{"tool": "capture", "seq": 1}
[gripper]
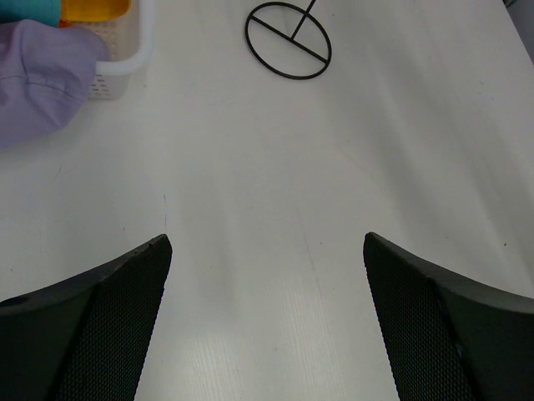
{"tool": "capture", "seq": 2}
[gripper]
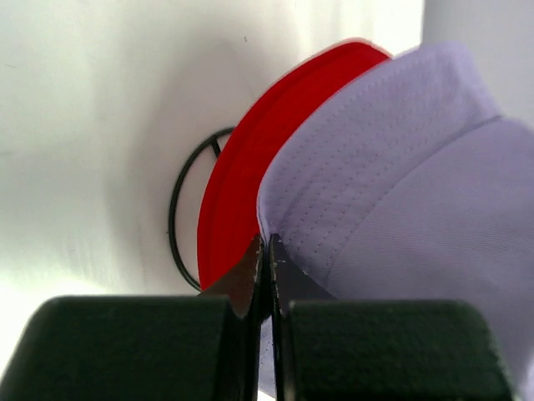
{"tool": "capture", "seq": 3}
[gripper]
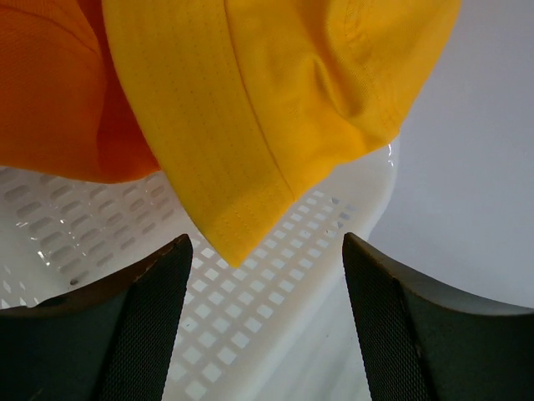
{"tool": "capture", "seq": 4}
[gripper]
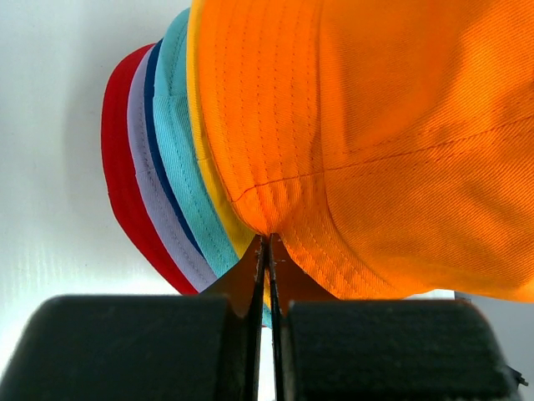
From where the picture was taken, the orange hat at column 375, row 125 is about 0.132 m away.
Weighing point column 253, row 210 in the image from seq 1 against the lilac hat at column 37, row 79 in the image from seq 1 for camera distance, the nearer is the lilac hat at column 37, row 79 in the image from seq 1.
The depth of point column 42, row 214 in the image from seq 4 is 0.226 m.
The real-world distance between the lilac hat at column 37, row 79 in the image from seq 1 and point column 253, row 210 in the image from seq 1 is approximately 0.249 m.
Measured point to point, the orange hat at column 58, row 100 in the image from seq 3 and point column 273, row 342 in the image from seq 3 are 0.136 m apart.
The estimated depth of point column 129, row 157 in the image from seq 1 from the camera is 0.382 m.
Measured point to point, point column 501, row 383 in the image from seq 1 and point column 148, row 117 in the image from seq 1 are 0.417 m apart.
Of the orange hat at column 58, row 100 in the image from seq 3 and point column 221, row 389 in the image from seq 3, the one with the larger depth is point column 221, row 389 in the image from seq 3.
